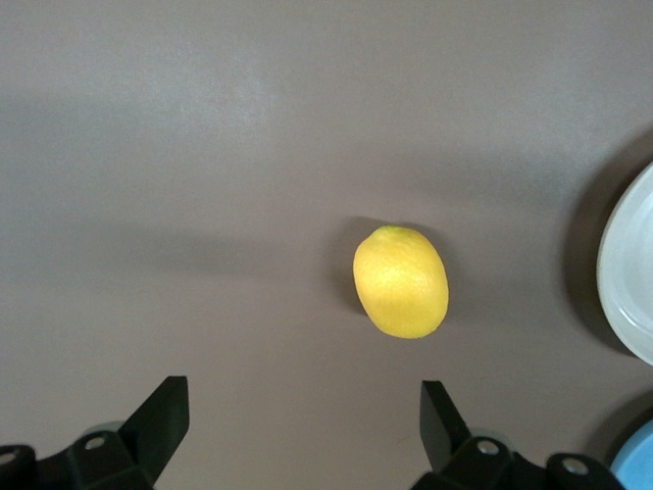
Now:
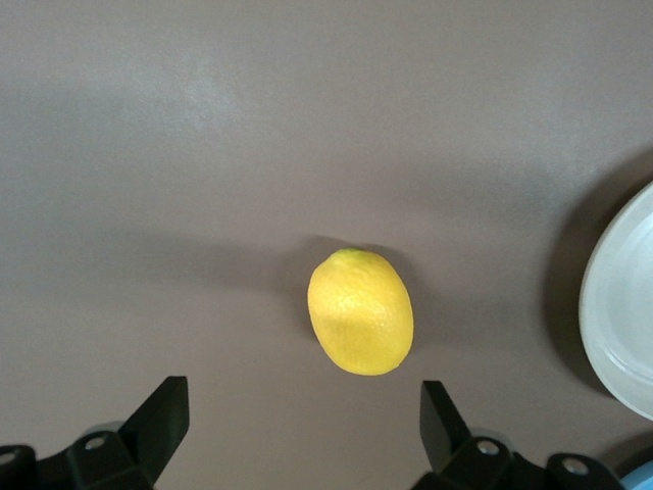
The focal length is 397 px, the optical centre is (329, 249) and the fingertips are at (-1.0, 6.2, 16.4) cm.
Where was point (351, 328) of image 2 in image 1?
[396, 294]
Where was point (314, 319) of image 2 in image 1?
[361, 287]
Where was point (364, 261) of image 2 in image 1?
[405, 236]
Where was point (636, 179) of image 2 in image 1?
[646, 153]
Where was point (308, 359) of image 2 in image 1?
[352, 326]
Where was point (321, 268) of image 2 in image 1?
[366, 243]
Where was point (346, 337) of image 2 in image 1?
[391, 302]
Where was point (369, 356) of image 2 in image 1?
[412, 320]
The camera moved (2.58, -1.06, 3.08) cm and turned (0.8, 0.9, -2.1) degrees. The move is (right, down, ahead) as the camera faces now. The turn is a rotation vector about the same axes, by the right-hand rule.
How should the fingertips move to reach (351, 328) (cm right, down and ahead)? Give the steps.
Same point in image 1: (396, 294)
Lens distortion: small
With the camera's turn undone = (396, 294) rotated by (-0.8, -0.9, 2.1) degrees = (388, 302)
Shift in x = 388 − 351 = 37 px
Pixels from centre = 388 − 329 = 59 px
Depth = (focal length × move right − pixels from centre × move ahead) ÷ shift = (397 × 2.58 − 59 × 3.08) ÷ 37 = (1024.26 − 181.72) ÷ 37 = 842.54 ÷ 37 = 22.8 cm
Right of the camera = (x − centre x) × depth ÷ focal length = (351 − 329) × 22.8 ÷ 397 = 1.3 cm
Down from the camera = (y − centre y) × depth ÷ focal length = (328 − 249) × 22.8 ÷ 397 = 4.5 cm
From the fingertips = (right, down, depth) − fingertips = (1.3, 4.5, 22.8) − (-1.0, 6.2, 16.4) = (2.3, -1.7, 6.4) cm
Between the fingers? no
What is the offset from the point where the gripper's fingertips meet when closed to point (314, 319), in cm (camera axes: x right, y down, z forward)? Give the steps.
Same point in image 1: (361, 287)
Lens distortion: small
With the camera's turn undone = (361, 287) rotated by (-0.8, -0.9, 2.1) degrees = (353, 294)
Shift in x = 353 − 314 = 39 px
Pixels from centre = 353 − 329 = 24 px
Depth = (focal length × move right − pixels from centre × move ahead) ÷ shift = (397 × 2.58 − 24 × 3.08) ÷ 39 = (1024.26 − 73.92) ÷ 39 = 950.34 ÷ 39 = 24.4 cm
Right of the camera = (x − centre x) × depth ÷ focal length = (314 − 329) × 24.4 ÷ 397 = -0.9 cm
Down from the camera = (y − centre y) × depth ÷ focal length = (319 − 249) × 24.4 ÷ 397 = 4.3 cm
From the fingertips = (right, down, depth) − fingertips = (-0.9, 4.3, 24.4) − (-1.0, 6.2, 16.4) = (0.1, -1.9, 8.0) cm
Between the fingers? no
